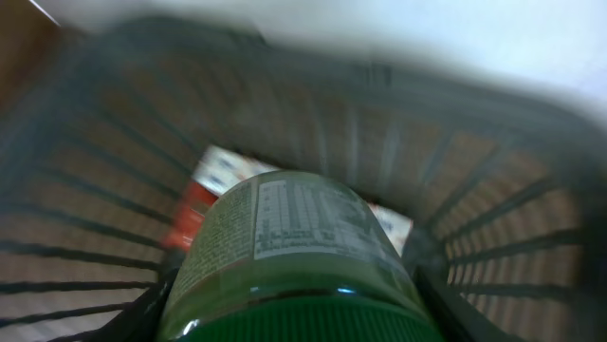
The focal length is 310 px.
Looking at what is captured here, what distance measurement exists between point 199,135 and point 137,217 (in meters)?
0.13

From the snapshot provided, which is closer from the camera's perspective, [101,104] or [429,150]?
[429,150]

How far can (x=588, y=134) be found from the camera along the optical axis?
18.7 cm

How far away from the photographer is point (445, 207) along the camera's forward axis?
31.1 cm

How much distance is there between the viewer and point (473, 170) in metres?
0.26

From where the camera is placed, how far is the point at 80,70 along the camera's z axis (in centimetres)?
28.2

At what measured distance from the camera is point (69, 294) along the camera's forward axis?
310 millimetres

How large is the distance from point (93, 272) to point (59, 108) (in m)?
0.18

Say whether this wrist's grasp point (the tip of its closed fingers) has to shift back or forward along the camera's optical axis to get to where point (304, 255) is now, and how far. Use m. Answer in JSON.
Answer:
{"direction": "back", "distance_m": 0.028}

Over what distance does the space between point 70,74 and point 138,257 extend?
234 millimetres

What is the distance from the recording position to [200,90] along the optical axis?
34.1 centimetres

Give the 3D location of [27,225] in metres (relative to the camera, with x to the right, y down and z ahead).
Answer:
(-0.249, 0.051, 0.278)

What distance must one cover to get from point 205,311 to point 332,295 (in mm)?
25

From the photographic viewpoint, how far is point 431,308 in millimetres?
68

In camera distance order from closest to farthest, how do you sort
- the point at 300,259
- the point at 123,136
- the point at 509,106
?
1. the point at 300,259
2. the point at 509,106
3. the point at 123,136

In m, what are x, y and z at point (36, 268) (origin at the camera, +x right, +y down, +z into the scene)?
(-0.249, 0.093, 0.287)

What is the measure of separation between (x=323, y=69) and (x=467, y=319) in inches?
8.22

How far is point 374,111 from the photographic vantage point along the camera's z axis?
0.26 metres

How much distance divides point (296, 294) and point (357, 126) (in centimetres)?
23.8

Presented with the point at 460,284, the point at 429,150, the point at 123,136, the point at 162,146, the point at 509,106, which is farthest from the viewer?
the point at 162,146

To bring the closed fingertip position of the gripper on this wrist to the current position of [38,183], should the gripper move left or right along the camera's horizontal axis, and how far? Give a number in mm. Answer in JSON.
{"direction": "left", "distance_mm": 236}

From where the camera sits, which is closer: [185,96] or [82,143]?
[82,143]

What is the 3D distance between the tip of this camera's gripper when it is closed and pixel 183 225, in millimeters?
375

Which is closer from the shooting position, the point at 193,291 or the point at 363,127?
the point at 193,291

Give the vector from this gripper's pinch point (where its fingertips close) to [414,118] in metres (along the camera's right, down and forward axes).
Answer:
(0.091, -0.076, 0.150)

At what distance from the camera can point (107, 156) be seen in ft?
1.06

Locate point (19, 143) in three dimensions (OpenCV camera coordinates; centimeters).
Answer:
(-23.7, -2.2, 25.7)
